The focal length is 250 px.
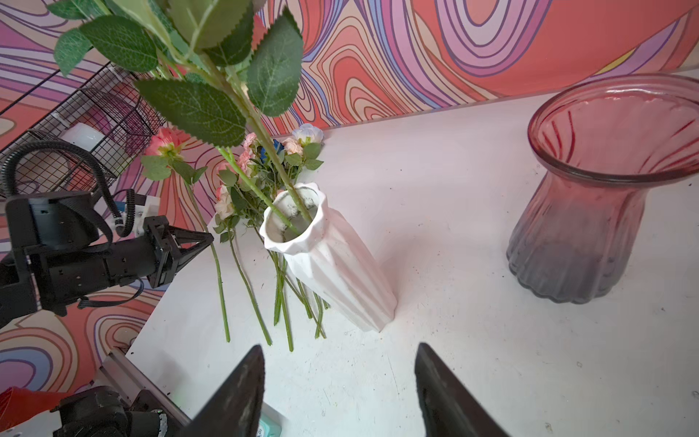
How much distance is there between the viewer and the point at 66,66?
17.9 centimetres

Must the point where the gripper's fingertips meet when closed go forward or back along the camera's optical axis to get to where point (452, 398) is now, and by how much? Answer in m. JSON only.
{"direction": "back", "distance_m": 0.029}

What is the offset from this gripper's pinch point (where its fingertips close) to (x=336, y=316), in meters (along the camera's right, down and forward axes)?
(0.003, 0.105, 0.316)

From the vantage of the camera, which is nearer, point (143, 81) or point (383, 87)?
point (143, 81)

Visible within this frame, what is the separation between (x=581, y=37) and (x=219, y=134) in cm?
62.3

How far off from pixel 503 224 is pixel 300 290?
1.160ft

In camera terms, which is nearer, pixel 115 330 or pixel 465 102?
pixel 465 102

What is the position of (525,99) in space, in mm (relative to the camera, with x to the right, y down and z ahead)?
(379, -220, 485)

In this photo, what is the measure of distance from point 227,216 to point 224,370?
14.15 inches

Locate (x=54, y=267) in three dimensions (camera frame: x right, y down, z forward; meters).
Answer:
(-0.321, 0.053, 0.279)

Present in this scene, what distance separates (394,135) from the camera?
600 mm

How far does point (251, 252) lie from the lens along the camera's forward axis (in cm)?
58.9

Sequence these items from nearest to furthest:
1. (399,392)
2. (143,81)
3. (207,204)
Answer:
(143,81) → (399,392) → (207,204)

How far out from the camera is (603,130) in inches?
7.89

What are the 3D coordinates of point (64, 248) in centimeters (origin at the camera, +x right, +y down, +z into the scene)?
(-31.3, 3.3, 28.2)

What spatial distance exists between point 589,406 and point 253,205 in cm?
63.8

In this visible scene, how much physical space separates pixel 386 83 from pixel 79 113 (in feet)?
2.30

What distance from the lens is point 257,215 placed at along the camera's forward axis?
626mm

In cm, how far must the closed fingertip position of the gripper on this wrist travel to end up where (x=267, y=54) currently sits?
14.7

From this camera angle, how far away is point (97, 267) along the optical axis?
0.31 metres

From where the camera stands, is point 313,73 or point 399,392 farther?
point 313,73

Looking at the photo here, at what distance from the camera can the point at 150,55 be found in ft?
0.58

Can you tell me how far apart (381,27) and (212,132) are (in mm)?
546

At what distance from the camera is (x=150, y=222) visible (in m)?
0.37

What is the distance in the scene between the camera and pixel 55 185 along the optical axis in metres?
0.53

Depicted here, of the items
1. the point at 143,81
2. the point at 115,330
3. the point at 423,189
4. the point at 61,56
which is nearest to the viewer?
the point at 143,81

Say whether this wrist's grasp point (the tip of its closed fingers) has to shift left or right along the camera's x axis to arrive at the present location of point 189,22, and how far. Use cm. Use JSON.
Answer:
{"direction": "left", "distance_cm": 5.9}
